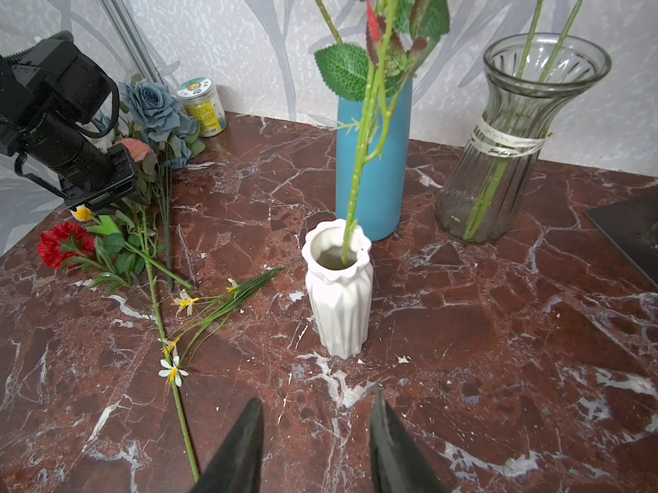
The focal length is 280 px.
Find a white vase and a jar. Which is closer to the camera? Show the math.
White vase: pixel (339, 293), depth ~ 21.7 cm
Jar: pixel (202, 107), depth ~ 59.3 cm
Depths: 21.7 < 59.3
Closer: white vase
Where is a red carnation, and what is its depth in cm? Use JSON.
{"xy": [64, 245], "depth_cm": 46.0}
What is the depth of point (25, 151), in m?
0.316
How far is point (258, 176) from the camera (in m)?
0.550
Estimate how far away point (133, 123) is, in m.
0.502
